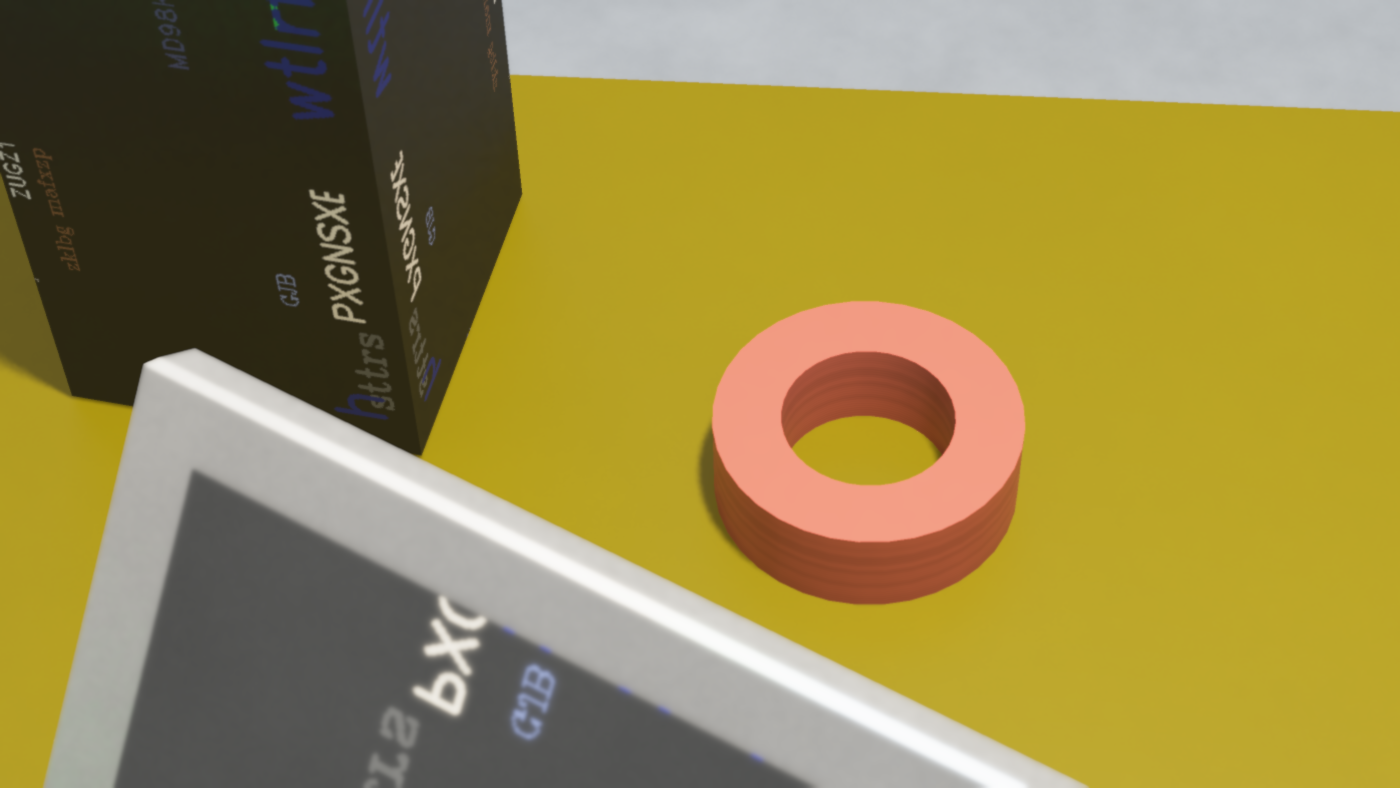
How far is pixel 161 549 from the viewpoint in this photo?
273 millimetres

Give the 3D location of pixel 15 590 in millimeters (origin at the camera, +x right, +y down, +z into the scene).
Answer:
(-126, 36, 478)

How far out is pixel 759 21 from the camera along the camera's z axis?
1.566 metres

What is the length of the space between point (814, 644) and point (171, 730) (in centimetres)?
20.5

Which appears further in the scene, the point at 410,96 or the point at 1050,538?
the point at 1050,538

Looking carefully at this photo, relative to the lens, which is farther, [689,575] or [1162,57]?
[1162,57]

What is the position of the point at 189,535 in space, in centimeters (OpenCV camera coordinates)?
(-5.3, 1.5, 27.1)

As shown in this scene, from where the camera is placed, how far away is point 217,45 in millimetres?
423

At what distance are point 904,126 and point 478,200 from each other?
99 millimetres

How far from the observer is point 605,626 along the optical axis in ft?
0.822

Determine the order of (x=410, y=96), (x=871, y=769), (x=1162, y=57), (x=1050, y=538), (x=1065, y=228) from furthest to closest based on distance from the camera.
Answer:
(x=1162, y=57) → (x=1065, y=228) → (x=1050, y=538) → (x=410, y=96) → (x=871, y=769)

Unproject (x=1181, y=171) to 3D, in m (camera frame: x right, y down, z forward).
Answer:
(0.100, -0.046, 0.541)

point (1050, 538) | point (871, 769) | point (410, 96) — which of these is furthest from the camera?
point (1050, 538)

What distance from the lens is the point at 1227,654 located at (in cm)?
46.3

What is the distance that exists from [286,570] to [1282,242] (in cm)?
31.1

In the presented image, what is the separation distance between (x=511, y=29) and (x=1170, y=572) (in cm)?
113.8

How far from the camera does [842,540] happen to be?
18.03 inches

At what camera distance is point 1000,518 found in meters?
0.473

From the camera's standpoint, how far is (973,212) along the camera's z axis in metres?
0.535

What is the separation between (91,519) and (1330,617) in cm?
22.9

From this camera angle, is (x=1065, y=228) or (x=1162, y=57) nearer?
(x=1065, y=228)

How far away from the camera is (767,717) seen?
244mm

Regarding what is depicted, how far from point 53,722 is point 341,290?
92 millimetres
